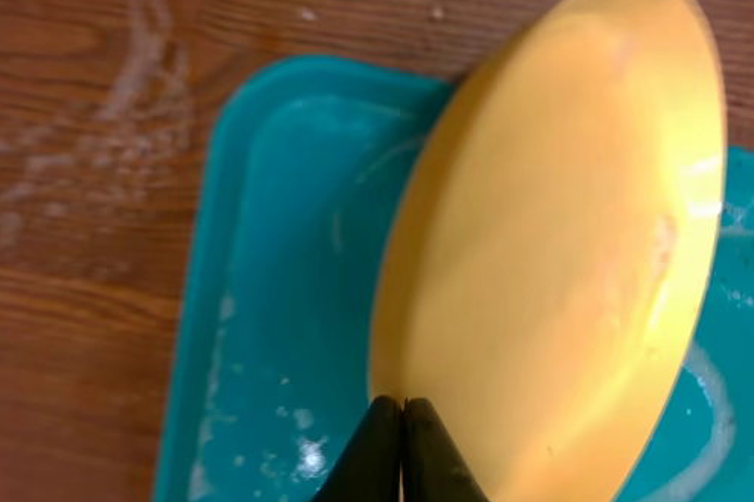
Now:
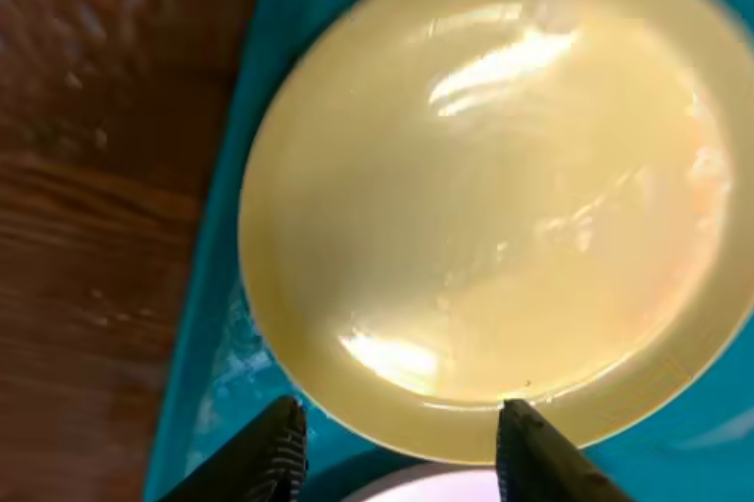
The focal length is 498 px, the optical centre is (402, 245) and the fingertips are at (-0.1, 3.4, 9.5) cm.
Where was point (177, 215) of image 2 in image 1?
[172, 316]
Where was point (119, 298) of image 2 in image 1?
[134, 382]
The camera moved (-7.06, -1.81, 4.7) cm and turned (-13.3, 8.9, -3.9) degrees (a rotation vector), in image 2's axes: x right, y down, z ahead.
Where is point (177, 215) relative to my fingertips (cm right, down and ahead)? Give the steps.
In image 1: (172, 316)
Lens distortion: small
With the camera's turn undone = (172, 316) rotated by (13.3, -8.9, 3.9) degrees = (70, 181)
Disparity in x = 70 - 177 = -107 px
Pixels from centre = 70 - 402 = -332 px
Depth = (focal length * move right - pixels from centre * move ahead) / disparity = (498 * (-7.06) - (-332) * 4.7) / (-107) = (-3515.88 - (-1560.4)) / (-107) = -1955.48 / (-107) = 18.3 cm
Right of the camera = (x - centre x) * depth / focal length = (177 - 402) * 18.3 / 498 = -8.3 cm
Down from the camera = (y - centre y) * depth / focal length = (215 - 245) * 18.3 / 498 = -1.1 cm
Offset = (right, down, depth) - fingertips = (-8.3, -1.1, 18.3) - (-0.1, 3.4, 9.5) = (-8.2, -4.5, 8.8) cm
Is that point where the fingertips would close? no
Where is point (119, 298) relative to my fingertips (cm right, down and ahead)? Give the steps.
In image 1: (134, 382)
Lens distortion: small
With the camera's turn undone = (134, 382) rotated by (13.3, -8.9, 3.9) degrees = (30, 248)
Disparity in x = 30 - 119 = -89 px
Pixels from centre = 30 - 402 = -372 px
Depth = (focal length * move right - pixels from centre * move ahead) / disparity = (498 * (-7.06) - (-372) * 4.7) / (-89) = (-3515.88 - (-1748.4)) / (-89) = -1767.48 / (-89) = 19.9 cm
Right of the camera = (x - centre x) * depth / focal length = (119 - 402) * 19.9 / 498 = -11.3 cm
Down from the camera = (y - centre y) * depth / focal length = (298 - 245) * 19.9 / 498 = 2.1 cm
Offset = (right, down, depth) - fingertips = (-11.3, 2.1, 19.9) - (-0.1, 3.4, 9.5) = (-11.2, -1.3, 10.4) cm
Is that point where the fingertips would close? no
